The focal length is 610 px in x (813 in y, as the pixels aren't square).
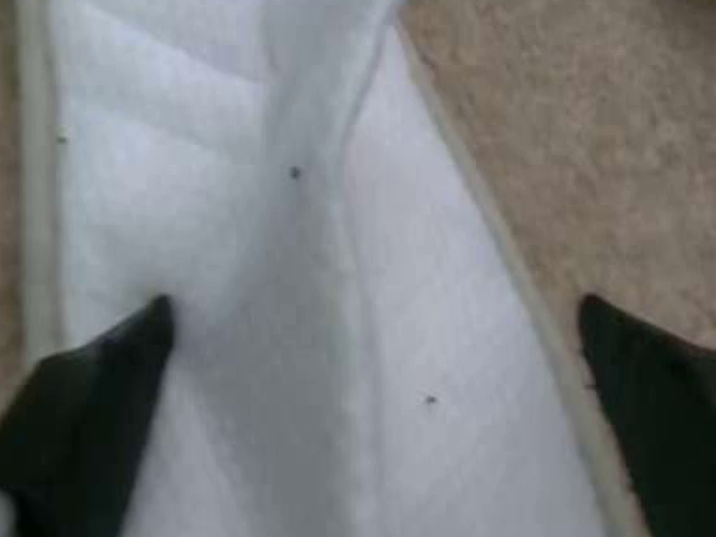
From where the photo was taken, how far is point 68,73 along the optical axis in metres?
0.14

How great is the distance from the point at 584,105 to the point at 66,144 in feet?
0.47

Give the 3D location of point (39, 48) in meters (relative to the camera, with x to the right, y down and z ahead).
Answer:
(-0.072, -0.037, 0.135)

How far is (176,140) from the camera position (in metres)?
0.14

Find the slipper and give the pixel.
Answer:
(328,385)

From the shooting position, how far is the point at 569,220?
0.550 ft

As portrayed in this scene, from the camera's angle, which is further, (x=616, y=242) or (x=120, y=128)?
(x=616, y=242)

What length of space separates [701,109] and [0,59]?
0.21 metres

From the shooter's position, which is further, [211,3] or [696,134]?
[696,134]

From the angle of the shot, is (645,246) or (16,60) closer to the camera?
(16,60)

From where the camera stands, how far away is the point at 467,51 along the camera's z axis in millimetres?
180

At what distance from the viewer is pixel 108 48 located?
14.3 centimetres

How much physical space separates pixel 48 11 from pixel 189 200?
47mm

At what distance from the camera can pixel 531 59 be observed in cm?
18.8

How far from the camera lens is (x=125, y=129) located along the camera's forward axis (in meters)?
0.14

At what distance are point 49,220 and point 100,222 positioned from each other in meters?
0.01

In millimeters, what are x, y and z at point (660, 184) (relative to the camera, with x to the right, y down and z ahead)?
(90, -18, 186)

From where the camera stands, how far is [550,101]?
184 mm
